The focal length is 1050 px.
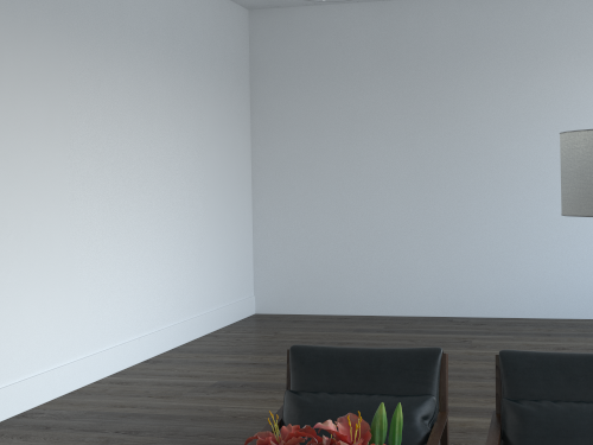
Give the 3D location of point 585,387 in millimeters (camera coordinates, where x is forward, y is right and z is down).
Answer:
(4010, 1083, 617)

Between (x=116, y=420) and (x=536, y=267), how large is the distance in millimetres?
5522

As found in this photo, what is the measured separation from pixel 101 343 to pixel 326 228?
154 inches

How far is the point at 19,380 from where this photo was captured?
252 inches

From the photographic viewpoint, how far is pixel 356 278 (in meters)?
10.9

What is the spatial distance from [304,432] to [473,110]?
8952 millimetres

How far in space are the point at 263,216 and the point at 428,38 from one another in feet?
8.25

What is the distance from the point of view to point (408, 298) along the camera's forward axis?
35.3 ft

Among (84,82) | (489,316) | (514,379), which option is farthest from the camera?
(489,316)

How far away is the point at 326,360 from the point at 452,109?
6685 mm

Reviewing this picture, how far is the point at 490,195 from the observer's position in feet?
34.6

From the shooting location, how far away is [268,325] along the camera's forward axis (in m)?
10.2

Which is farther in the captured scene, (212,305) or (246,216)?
(246,216)

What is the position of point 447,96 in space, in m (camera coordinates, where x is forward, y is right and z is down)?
(10.59, 1.52, -1.27)

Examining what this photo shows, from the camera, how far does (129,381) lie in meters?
7.39

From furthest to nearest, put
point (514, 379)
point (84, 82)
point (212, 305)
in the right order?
point (212, 305) > point (84, 82) > point (514, 379)

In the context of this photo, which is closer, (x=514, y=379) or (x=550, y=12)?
(x=514, y=379)

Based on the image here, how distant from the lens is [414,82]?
1067 cm

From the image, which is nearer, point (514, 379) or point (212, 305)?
point (514, 379)

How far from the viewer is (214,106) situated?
9.97m

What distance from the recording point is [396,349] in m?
4.25

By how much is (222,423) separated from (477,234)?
5133 mm

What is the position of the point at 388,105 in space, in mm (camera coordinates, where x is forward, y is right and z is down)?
(10744, 939, -1202)
